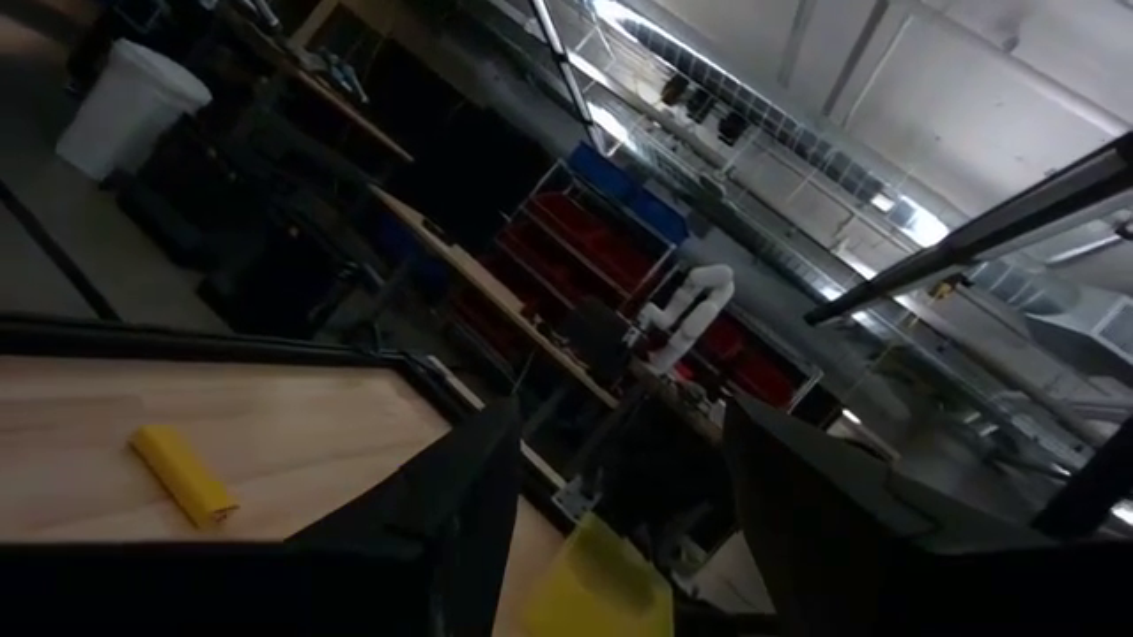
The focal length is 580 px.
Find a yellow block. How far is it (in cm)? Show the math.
Location: (199, 489)
Edges: (143, 427), (221, 519)
Size in pixels = sqrt((221 - 143)^2 + (519 - 427)^2) = 121 px
Physical size ≈ 7.9 cm
Depth = focal length * physical size / size in pixels = 580 * 7.9 / 121 = 37.9 cm
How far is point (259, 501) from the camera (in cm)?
39.9
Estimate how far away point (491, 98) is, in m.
4.721
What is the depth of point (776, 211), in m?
4.160
